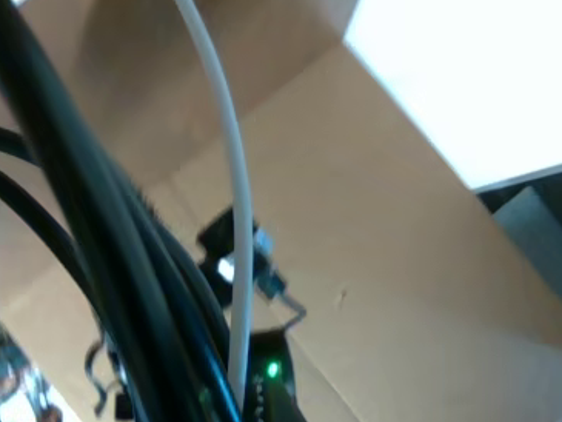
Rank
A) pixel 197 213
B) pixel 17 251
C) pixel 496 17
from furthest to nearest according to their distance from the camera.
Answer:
pixel 197 213 → pixel 17 251 → pixel 496 17

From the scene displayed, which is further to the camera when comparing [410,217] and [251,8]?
[410,217]

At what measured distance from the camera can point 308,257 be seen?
2.998ft

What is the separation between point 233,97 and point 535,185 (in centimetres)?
55.5

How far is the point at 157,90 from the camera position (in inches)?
21.38

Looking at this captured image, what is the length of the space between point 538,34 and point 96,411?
88.8 centimetres

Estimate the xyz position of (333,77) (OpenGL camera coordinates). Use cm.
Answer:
(9.3, 24.2, -93.2)

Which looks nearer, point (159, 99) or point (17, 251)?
point (159, 99)

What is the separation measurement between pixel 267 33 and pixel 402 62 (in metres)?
0.276

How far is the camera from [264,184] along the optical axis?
0.915m

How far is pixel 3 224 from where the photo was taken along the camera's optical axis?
0.557m

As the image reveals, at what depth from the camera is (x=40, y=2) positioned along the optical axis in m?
0.303

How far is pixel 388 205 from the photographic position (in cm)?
92.3

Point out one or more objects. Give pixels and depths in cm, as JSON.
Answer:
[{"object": "cardboard panel", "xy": [431, 257], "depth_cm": 92.1}]

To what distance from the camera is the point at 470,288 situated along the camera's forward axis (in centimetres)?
92.0

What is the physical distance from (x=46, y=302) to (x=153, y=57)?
611mm

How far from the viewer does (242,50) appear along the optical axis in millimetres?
624

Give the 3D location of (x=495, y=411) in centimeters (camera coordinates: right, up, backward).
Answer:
(37.7, -35.7, -91.1)
